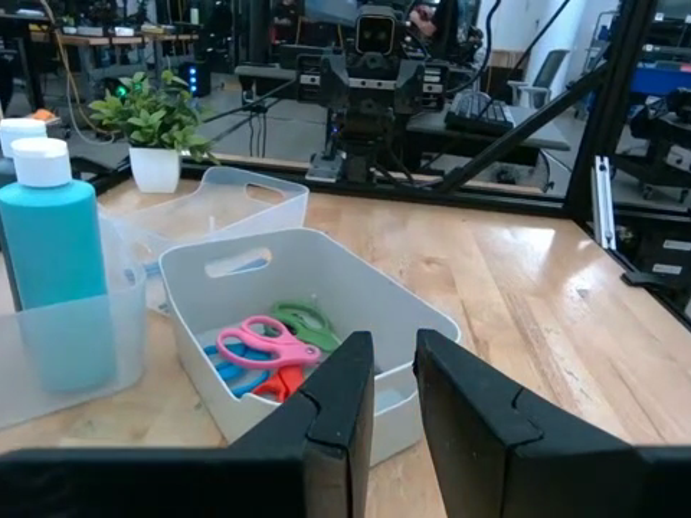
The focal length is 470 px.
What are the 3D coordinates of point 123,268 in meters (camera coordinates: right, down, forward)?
(-0.167, 0.007, 0.348)

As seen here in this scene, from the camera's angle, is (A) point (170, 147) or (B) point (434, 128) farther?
(B) point (434, 128)

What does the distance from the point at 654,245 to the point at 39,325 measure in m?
0.84

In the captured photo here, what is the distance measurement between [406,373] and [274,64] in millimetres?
1063

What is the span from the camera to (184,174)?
76.7 centimetres

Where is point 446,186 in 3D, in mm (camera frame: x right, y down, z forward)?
(165, -118, 759)

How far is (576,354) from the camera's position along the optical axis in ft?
1.36

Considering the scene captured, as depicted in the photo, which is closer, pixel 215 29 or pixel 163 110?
pixel 163 110

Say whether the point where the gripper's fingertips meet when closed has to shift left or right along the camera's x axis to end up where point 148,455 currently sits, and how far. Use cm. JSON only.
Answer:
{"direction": "left", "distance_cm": 2.5}

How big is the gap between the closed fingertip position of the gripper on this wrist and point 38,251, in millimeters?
246

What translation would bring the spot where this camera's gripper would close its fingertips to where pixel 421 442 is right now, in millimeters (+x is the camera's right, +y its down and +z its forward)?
(40, 102, 199)

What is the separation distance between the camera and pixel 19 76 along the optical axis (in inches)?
150.39

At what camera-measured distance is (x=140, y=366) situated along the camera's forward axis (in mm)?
331

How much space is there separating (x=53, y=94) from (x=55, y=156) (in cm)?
491.3

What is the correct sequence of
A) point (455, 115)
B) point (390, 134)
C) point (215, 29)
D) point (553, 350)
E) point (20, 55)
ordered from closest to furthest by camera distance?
point (553, 350) → point (390, 134) → point (455, 115) → point (20, 55) → point (215, 29)

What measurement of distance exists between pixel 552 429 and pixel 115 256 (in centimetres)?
36.6

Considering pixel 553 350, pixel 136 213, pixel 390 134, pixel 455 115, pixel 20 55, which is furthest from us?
pixel 20 55

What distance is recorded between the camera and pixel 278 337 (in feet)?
1.19

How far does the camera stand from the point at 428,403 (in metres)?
0.09

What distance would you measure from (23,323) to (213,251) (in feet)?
0.46

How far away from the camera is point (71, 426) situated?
0.964 feet

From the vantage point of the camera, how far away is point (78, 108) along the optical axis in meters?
4.25

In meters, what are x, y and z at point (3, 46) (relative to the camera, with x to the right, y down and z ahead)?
(-2.711, -1.683, 3.676)

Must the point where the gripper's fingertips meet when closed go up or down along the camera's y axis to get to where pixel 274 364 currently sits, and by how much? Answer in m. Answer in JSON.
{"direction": "down", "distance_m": 0.056}

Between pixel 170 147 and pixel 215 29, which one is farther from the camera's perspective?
pixel 215 29

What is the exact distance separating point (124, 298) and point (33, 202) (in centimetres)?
7.5

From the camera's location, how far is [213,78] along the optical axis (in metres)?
6.02
